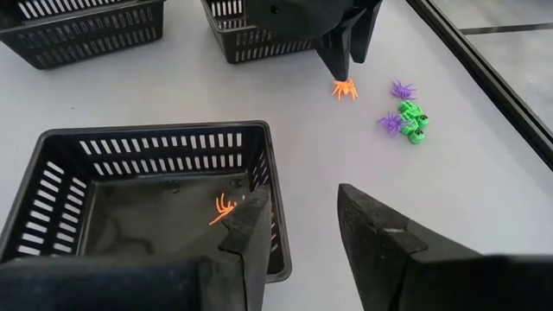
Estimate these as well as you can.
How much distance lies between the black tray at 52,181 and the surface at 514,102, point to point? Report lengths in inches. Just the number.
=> 17.2
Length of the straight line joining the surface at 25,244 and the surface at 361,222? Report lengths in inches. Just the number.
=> 7.3
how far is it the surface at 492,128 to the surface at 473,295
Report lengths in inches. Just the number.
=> 13.2
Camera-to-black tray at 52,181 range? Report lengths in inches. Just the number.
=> 7.2
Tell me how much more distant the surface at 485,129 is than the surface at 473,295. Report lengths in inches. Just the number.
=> 10.1
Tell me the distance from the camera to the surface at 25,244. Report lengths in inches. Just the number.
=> 6.2
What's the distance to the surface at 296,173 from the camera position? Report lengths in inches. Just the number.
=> 9.8
